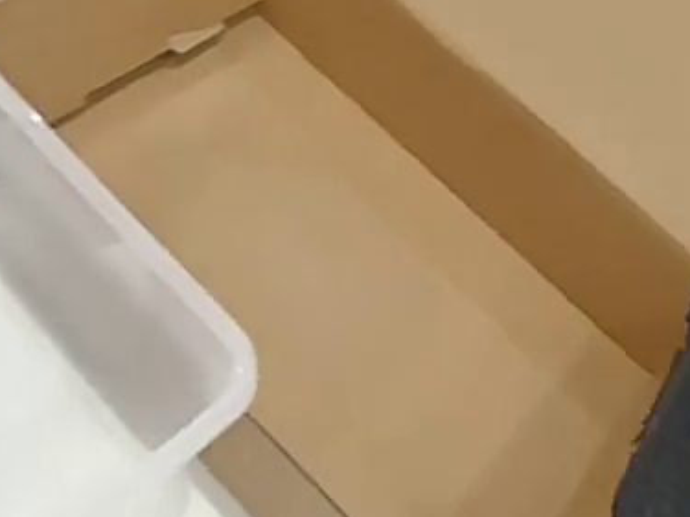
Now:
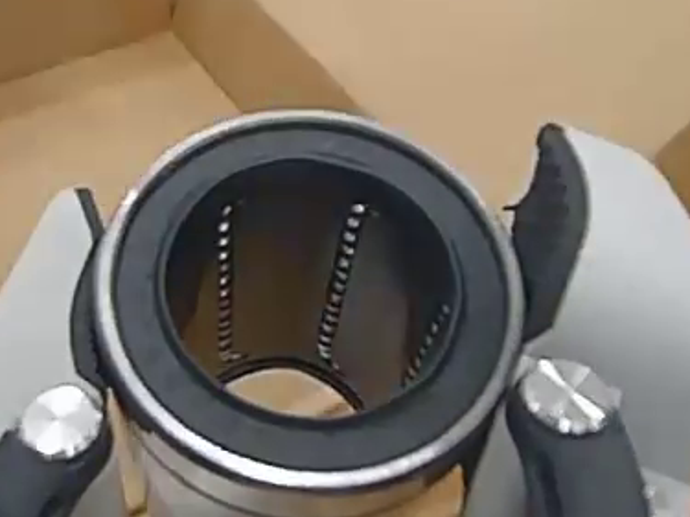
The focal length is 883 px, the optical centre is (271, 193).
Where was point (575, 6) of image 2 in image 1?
out of view
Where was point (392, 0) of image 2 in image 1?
out of view
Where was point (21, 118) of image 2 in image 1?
out of view
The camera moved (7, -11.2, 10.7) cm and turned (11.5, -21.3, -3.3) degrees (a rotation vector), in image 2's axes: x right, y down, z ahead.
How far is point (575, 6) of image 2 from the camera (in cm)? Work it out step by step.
In image 1: out of view, so can't triangulate
Depth ≈ 43.3 cm
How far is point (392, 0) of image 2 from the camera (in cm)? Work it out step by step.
In image 1: out of view, so can't triangulate
Depth ≈ 45.9 cm
